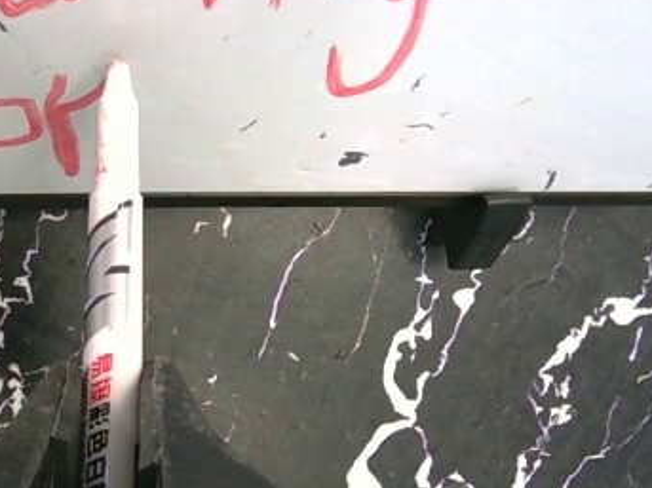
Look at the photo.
What margin of depth does pixel column 645, row 371 have over pixel column 434, row 57? (in inches)
Answer:
4.3
Estimate the camera's range to pixel column 314, row 112. (in inches)
Answer:
7.6
hey which is further back, pixel column 434, row 107 or pixel column 105, row 439
Answer:
pixel column 434, row 107
does the camera sit more than 10 in from pixel column 80, row 469
Return a boolean.
Answer:
False
I want to know how far pixel column 105, row 485 is from the camera. (in inches)
Answer:
4.6
If I drew a straight line from pixel column 434, row 57 to pixel column 645, row 371, how long would it be? (in inches)
Answer:
6.2
